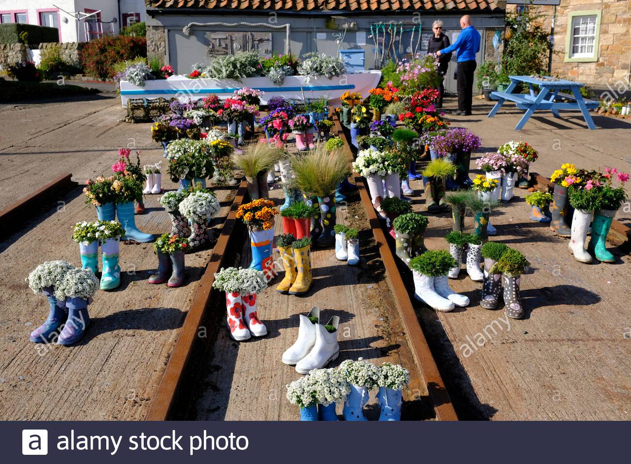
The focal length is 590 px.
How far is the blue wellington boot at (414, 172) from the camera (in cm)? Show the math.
Endpoints: (411, 161), (418, 179)
Actual size ≈ 29.7 cm
Size in pixels = sqrt((418 - 411)^2 + (179 - 161)^2) = 19 px
Depth = focal length * actual size / size in pixels = 590 * 29.7 / 19 = 922.3 cm
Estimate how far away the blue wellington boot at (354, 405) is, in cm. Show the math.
Endpoints: (355, 385), (355, 420)
Actual size ≈ 22.4 cm
Size in pixels = 420 - 385 = 35 px
Depth = focal length * actual size / size in pixels = 590 * 22.4 / 35 = 377.6 cm
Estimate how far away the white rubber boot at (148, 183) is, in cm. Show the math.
Endpoints: (150, 173), (147, 194)
Actual size ≈ 31.7 cm
Size in pixels = sqrt((150 - 147)^2 + (194 - 173)^2) = 21 px
Depth = focal length * actual size / size in pixels = 590 * 31.7 / 21 = 890.6 cm
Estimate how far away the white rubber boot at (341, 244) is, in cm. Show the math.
Endpoints: (340, 232), (341, 261)
Actual size ≈ 31.3 cm
Size in pixels = sqrt((341 - 340)^2 + (261 - 232)^2) = 29 px
Depth = focal length * actual size / size in pixels = 590 * 31.3 / 29 = 636.8 cm
